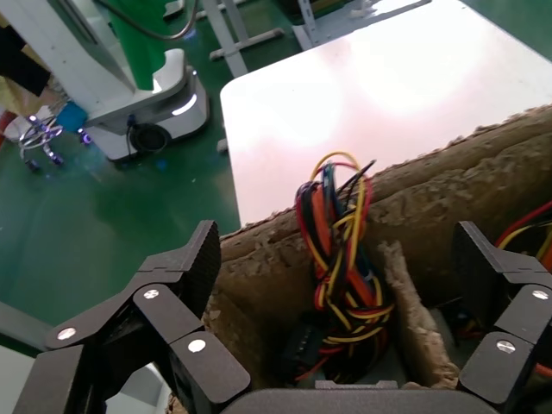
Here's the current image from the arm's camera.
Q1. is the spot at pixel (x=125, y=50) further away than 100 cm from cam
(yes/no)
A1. yes

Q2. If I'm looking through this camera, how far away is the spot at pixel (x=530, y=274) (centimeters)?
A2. approx. 10.3 cm

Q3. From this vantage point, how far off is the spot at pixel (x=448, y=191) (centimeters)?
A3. approx. 20.5 cm

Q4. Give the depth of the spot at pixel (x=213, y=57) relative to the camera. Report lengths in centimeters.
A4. approx. 267.1 cm

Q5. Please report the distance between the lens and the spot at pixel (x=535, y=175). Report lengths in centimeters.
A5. approx. 20.2 cm

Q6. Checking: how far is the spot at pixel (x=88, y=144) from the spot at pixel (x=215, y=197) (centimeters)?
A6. approx. 131.6 cm

